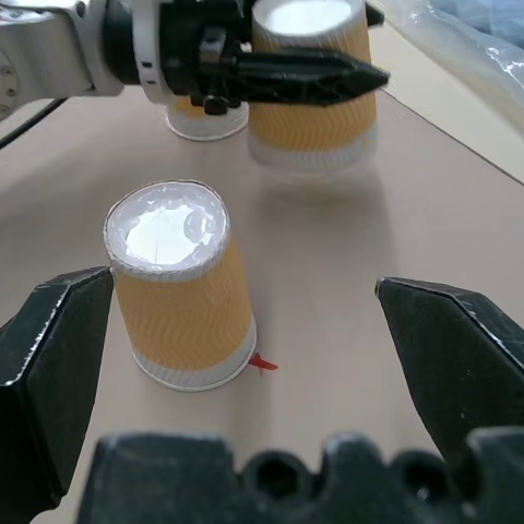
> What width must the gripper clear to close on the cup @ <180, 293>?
About 2.2 inches.
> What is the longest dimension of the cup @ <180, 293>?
About 4.1 inches.
